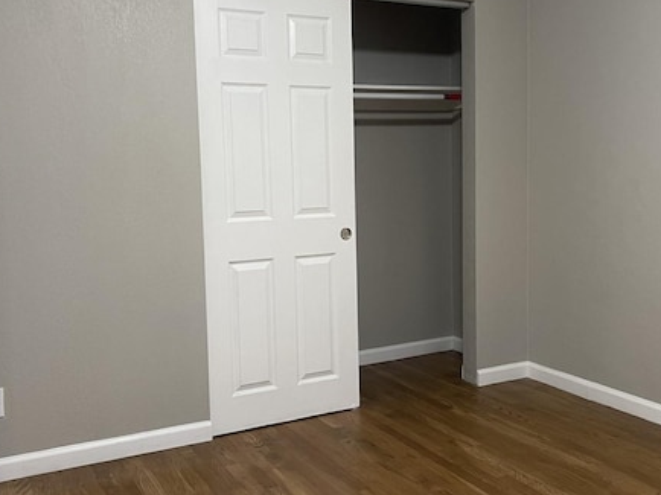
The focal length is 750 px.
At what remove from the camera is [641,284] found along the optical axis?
11.7 feet

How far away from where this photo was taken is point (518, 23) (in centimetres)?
410

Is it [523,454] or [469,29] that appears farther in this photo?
[469,29]

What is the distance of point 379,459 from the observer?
3179 millimetres

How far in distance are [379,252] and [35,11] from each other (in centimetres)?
245

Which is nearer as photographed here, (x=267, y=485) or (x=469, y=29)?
(x=267, y=485)

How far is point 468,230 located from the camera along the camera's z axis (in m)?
4.15

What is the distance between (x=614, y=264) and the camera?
12.1ft

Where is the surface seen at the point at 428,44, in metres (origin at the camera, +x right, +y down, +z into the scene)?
(0.63, -1.30, 4.73)

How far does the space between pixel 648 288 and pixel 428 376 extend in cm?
136

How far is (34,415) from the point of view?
309 cm

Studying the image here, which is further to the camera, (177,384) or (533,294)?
(533,294)

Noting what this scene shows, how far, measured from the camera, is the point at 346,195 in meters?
3.76

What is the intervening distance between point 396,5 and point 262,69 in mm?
1531

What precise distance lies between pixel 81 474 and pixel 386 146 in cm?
256

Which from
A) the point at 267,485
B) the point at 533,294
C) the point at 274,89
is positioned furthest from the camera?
the point at 533,294

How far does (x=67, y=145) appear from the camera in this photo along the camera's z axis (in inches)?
121

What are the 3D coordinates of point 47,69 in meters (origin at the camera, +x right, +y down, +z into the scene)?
(-1.14, -0.72, 3.02)

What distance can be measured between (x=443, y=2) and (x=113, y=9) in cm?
174

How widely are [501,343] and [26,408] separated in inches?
97.9

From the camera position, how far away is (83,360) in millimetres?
3169

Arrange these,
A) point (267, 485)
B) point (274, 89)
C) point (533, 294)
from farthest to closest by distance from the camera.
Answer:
point (533, 294) > point (274, 89) > point (267, 485)

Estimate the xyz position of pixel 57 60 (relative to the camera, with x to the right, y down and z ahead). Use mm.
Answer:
(-1111, -762, 3032)
